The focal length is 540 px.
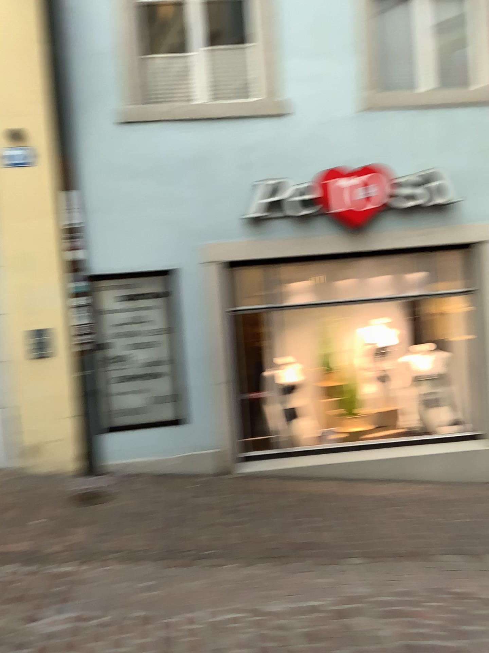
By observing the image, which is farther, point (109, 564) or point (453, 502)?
point (453, 502)

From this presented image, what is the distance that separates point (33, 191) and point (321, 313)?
2.65m

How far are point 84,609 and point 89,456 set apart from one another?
2.06 metres

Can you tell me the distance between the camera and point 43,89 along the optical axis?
440cm

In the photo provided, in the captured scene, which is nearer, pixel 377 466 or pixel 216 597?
pixel 216 597

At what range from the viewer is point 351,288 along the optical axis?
4.86 m

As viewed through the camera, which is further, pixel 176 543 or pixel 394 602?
pixel 176 543

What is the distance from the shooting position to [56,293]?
4484 mm

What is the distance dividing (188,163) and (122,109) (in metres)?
0.70

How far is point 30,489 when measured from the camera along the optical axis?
4.09m

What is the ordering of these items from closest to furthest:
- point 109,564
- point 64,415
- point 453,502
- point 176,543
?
1. point 109,564
2. point 176,543
3. point 453,502
4. point 64,415

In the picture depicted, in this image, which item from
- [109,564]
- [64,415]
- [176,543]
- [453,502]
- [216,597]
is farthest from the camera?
[64,415]

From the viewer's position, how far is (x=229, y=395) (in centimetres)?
472

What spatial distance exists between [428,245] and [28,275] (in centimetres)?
338

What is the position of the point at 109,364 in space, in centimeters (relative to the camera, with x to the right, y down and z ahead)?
(-114, 39, 462)

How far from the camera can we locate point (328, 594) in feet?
9.30

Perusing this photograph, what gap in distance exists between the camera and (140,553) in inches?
126

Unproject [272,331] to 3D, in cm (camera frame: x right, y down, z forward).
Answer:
(26, 11, 491)

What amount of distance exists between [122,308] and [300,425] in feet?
6.22

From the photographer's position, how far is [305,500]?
13.6ft

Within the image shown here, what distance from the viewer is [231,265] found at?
4.71m

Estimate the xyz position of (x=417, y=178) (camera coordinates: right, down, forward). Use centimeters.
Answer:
(147, -119, 458)

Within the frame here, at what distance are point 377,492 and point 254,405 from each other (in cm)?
123
